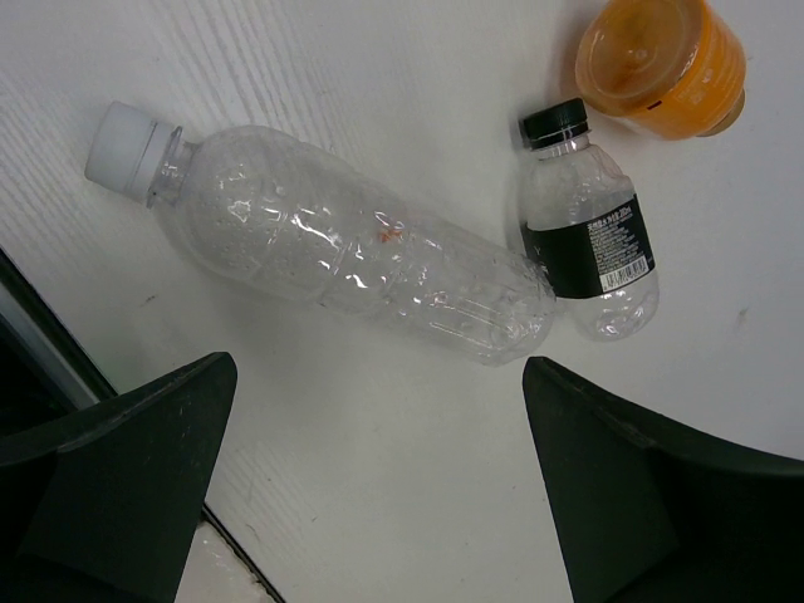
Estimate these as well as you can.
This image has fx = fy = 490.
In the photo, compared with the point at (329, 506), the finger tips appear higher.
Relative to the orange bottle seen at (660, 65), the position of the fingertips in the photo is lower.
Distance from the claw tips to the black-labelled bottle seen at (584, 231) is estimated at 16 centimetres.
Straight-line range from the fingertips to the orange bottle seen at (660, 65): 20 centimetres.
